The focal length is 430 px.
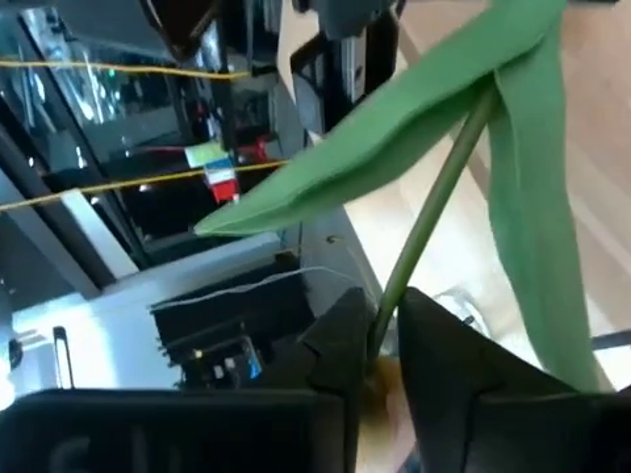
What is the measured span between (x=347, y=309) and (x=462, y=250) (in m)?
0.184

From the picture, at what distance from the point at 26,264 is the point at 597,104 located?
3875mm

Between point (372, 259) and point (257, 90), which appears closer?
point (372, 259)

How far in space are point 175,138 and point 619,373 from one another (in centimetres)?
353.8

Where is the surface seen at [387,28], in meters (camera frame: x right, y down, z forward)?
(0.032, -0.091, 0.185)

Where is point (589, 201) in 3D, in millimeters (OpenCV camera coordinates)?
(219, -28, 326)

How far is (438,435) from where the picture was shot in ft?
0.248

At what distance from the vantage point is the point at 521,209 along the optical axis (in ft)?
0.294

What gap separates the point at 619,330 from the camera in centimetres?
33.7

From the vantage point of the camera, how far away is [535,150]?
0.090 meters

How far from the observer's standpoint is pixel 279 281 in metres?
3.699

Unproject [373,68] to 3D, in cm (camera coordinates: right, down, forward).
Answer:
(2.7, -7.7, 19.4)

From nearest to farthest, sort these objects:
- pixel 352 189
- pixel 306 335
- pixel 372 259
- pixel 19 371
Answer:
pixel 306 335
pixel 352 189
pixel 372 259
pixel 19 371

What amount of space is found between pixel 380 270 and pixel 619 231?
190mm

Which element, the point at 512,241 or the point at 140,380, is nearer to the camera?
the point at 512,241

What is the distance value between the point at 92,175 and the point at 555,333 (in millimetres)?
3750

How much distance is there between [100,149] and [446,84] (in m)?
3.685

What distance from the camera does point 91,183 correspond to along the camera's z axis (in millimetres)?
3381

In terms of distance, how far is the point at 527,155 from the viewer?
90 millimetres

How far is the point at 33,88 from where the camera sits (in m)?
2.995

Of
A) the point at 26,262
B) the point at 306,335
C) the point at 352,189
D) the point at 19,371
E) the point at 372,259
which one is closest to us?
the point at 306,335

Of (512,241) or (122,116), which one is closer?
(512,241)

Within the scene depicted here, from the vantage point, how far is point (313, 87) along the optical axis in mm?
185
